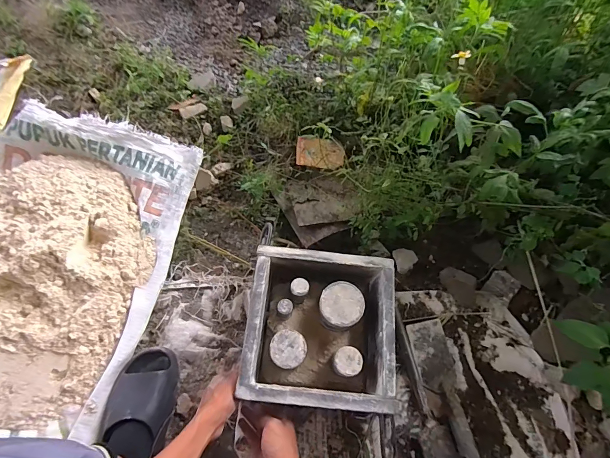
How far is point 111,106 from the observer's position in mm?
881

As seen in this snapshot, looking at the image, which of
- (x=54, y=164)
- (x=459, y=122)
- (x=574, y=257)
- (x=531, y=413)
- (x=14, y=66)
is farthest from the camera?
(x=14, y=66)

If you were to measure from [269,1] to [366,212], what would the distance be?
32.60 inches

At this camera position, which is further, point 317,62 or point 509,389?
point 317,62

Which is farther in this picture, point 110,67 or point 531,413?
point 110,67

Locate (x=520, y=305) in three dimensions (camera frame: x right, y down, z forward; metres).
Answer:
(0.435, 0.155, 0.674)

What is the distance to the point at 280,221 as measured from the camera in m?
0.753

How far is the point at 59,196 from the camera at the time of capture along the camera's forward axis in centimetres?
70.6

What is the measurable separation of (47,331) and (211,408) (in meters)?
0.375

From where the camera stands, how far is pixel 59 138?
77.2 centimetres

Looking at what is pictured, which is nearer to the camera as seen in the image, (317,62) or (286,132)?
(286,132)

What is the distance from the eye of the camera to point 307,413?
1.988 ft

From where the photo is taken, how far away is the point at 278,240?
0.721 meters

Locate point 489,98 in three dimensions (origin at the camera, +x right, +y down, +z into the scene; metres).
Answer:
(0.364, -0.257, 0.657)

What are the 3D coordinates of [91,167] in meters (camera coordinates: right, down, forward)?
(-0.496, -0.142, 0.774)

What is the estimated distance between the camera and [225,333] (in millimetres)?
653

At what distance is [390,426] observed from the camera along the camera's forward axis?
1.753 feet

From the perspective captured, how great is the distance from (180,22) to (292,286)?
3.268ft

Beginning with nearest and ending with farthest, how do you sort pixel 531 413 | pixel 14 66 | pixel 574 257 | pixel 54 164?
pixel 574 257 < pixel 531 413 < pixel 54 164 < pixel 14 66

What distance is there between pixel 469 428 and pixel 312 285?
1.182 feet

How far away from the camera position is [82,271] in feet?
2.092

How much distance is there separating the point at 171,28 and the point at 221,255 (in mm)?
801

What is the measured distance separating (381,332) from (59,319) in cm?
58.3
